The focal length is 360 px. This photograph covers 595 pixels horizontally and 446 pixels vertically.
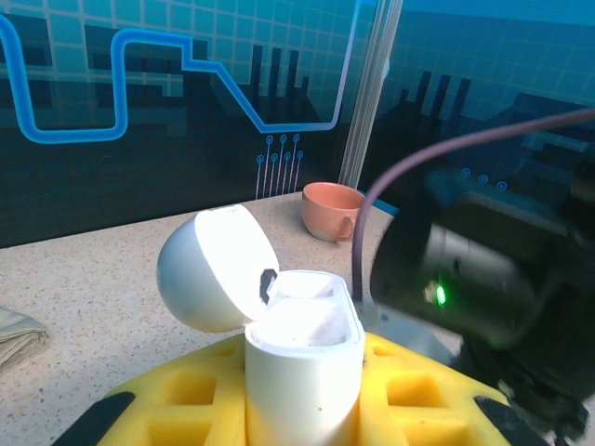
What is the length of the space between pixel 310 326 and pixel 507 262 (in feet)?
0.379

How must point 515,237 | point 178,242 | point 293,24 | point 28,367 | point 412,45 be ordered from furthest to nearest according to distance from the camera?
1. point 412,45
2. point 293,24
3. point 28,367
4. point 515,237
5. point 178,242

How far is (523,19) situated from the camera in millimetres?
607

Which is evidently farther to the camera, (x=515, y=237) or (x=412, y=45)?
(x=412, y=45)

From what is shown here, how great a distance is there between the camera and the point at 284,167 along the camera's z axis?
0.794m

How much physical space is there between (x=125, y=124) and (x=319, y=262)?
0.364 meters

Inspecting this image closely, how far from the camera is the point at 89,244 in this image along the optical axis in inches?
20.95

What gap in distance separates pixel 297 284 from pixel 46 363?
371 millimetres

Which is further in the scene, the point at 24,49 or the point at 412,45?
the point at 412,45

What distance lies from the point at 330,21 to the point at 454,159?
0.372 meters

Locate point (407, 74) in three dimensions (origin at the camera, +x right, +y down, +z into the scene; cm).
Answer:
(23.9, -32.0, 78.0)

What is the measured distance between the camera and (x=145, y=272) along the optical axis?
0.496 meters

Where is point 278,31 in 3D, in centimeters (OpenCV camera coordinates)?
(-3.4, -34.2, 64.2)

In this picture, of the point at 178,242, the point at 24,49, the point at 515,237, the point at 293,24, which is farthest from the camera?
the point at 293,24

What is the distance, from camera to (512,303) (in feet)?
0.485

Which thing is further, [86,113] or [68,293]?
[86,113]

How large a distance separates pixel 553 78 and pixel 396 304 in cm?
64.4

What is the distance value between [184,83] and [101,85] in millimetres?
123

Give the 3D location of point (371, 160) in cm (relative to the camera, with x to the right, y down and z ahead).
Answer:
(18.4, -15.5, 90.0)

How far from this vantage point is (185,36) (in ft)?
1.776

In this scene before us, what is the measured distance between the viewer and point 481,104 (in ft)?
2.247

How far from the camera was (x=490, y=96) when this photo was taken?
670 millimetres

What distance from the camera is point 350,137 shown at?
889 millimetres
